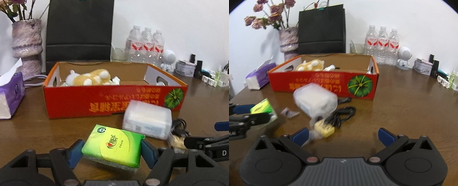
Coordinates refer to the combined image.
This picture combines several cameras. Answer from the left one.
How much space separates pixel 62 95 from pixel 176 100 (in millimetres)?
260

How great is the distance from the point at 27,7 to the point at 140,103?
633mm

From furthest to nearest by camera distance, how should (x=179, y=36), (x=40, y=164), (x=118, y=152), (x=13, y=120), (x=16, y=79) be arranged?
(x=179, y=36) → (x=16, y=79) → (x=13, y=120) → (x=118, y=152) → (x=40, y=164)

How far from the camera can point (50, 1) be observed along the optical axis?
0.401 meters

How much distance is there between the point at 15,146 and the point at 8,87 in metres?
0.130

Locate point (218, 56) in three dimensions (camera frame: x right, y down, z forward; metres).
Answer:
(0.827, -0.316, 0.860)

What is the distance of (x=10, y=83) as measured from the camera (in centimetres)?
24.9

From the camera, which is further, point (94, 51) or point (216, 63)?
point (216, 63)

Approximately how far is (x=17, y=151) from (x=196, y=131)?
1.158 feet

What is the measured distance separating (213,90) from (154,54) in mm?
351

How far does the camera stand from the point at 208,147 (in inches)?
5.11

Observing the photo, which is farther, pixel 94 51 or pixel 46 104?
pixel 94 51

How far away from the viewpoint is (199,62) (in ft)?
2.334

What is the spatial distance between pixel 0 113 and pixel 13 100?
0.045 m

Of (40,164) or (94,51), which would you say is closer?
(40,164)

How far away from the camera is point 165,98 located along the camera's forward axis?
308 millimetres

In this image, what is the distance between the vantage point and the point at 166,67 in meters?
0.714

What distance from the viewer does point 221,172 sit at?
5.0 centimetres

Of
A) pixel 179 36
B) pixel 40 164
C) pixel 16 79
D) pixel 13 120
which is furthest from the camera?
pixel 179 36

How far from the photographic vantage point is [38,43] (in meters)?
0.464

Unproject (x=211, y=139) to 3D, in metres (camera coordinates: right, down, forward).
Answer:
(0.138, 0.062, 0.155)

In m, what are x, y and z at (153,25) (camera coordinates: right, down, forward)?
(0.201, -0.356, 0.655)

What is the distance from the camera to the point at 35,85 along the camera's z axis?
412mm
